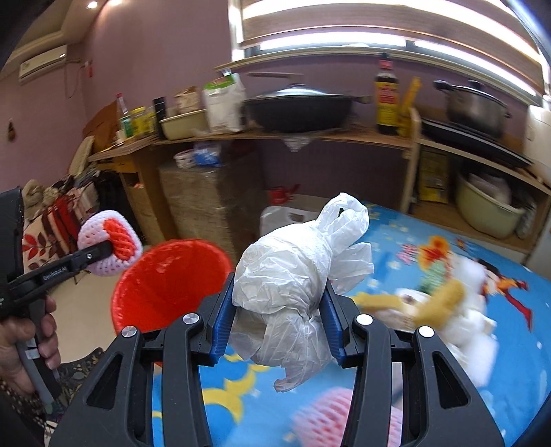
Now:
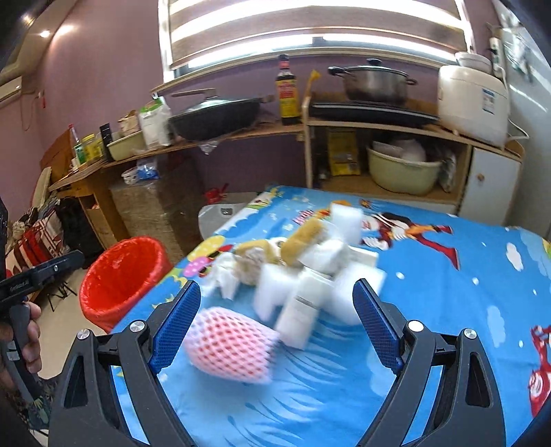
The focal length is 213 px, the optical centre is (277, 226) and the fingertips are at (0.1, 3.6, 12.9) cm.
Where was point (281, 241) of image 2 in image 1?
[409, 296]
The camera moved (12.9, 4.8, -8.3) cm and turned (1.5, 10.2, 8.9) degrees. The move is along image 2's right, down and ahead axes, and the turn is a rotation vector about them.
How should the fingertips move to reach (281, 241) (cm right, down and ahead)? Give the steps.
Match in image 1: (409, 296)
Lens distortion: too large to triangulate
Depth by eye ~ 33.2 cm
Right of the camera ~ 0.7 cm
Down from the camera ~ 2.2 cm
From the fingertips = (right, down, depth) - fingertips = (0.7, 2.2, 33.2) - (0.1, 3.6, 12.9) = (0.6, -1.4, 20.3) cm
Between the fingers? no
